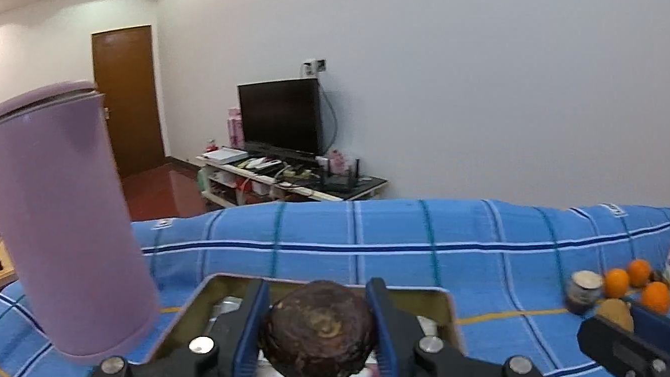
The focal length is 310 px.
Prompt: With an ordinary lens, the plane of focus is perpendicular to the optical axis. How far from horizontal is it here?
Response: around 69 degrees

